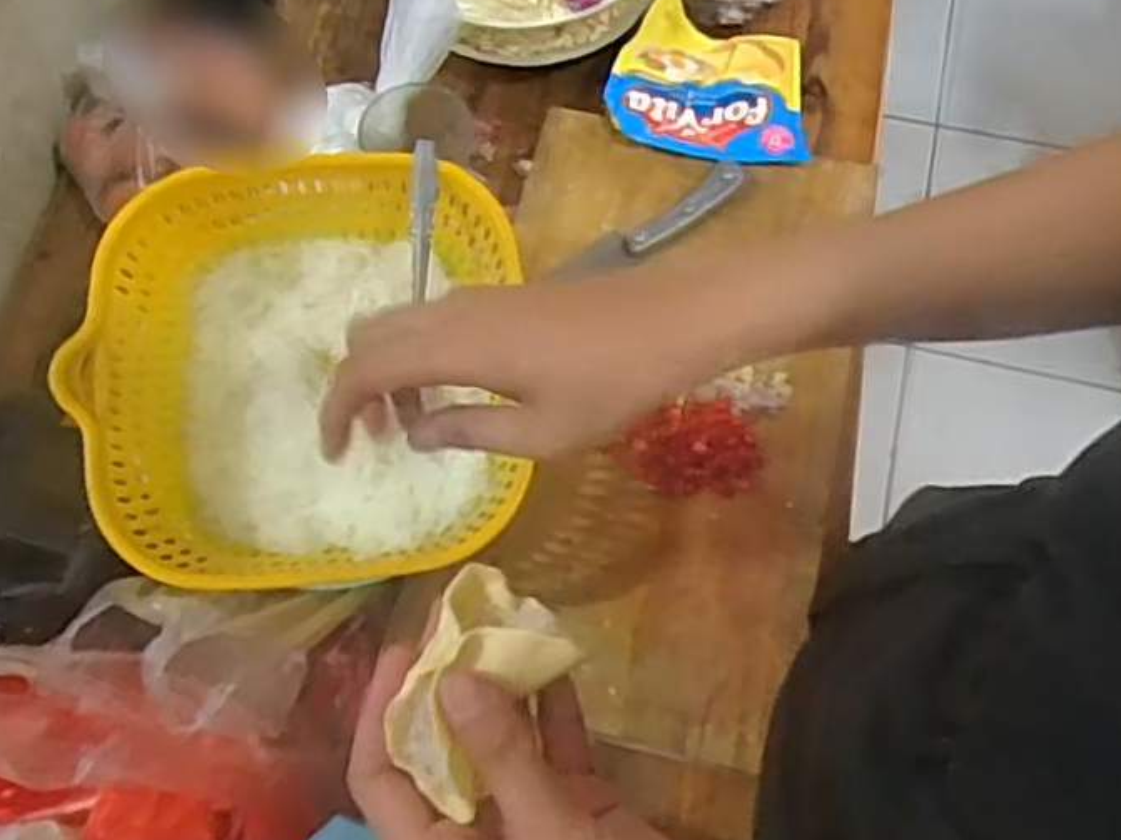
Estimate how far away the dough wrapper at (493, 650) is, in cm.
33.4
